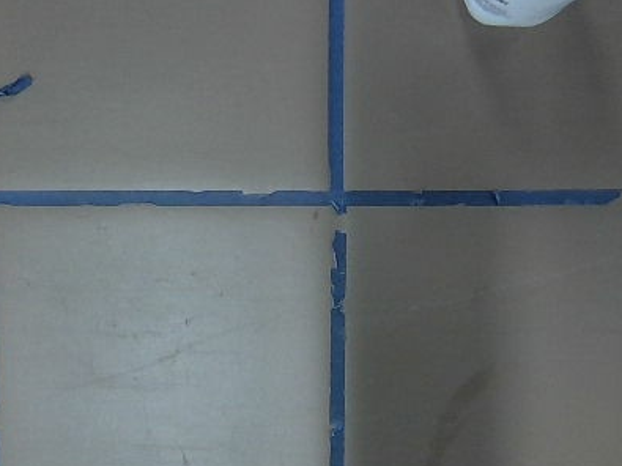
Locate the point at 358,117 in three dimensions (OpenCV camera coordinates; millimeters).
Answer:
(31, -76, 479)

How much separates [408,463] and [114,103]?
316 millimetres

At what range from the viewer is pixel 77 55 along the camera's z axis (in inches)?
18.75

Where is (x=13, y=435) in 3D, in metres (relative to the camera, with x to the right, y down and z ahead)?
(-0.208, 0.142, 0.503)

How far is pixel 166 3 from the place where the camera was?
1.550 ft

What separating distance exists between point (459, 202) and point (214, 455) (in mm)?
242

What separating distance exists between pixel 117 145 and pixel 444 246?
228 mm

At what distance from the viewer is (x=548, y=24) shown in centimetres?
47.2

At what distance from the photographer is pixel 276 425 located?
50.1 centimetres

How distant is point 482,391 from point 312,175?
187 mm

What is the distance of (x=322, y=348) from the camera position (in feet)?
1.623

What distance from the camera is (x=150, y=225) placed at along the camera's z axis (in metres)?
0.487

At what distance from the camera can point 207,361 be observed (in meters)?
0.496

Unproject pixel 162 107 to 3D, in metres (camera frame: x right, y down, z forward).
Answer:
(-0.097, -0.082, 0.479)

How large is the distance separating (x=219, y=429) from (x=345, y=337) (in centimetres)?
10.9

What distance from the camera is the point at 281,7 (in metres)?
0.472

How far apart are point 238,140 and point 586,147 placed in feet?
0.747

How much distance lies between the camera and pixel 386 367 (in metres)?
0.496
